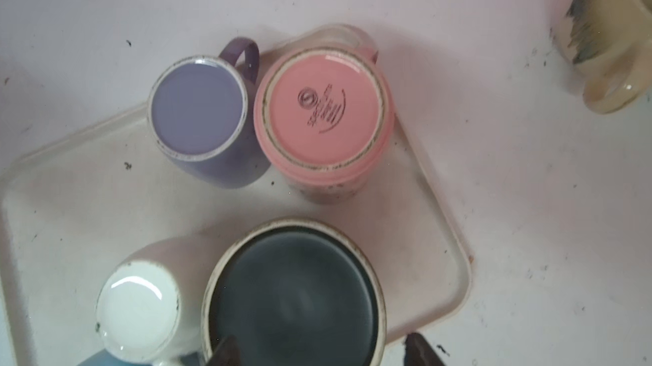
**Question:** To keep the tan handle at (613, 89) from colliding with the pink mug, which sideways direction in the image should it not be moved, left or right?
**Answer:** left

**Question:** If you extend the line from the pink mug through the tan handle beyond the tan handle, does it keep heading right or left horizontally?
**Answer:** right

